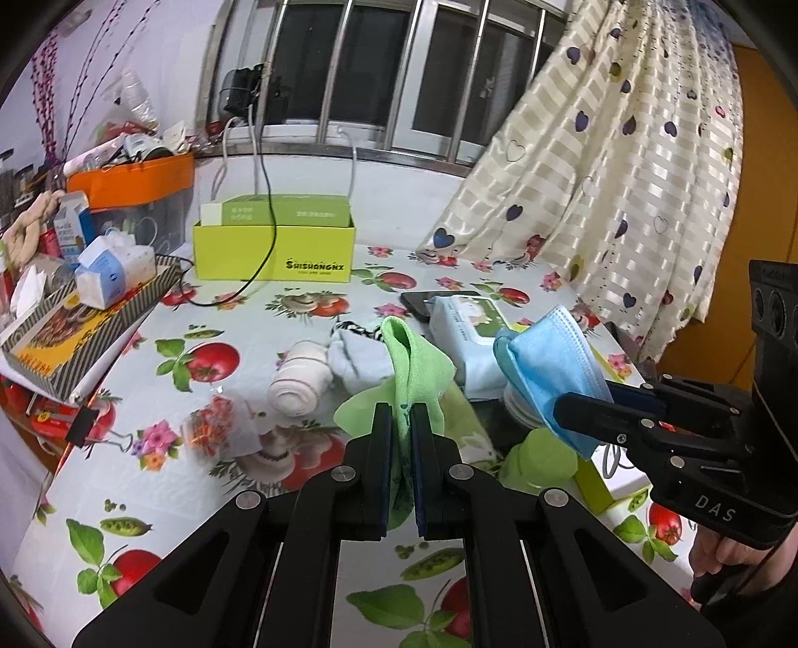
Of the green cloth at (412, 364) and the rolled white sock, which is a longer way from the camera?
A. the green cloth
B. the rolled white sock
B. the rolled white sock
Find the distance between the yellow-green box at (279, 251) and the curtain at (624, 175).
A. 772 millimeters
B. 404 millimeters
A. 772 millimeters
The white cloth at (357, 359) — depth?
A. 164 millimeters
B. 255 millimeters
B. 255 millimeters
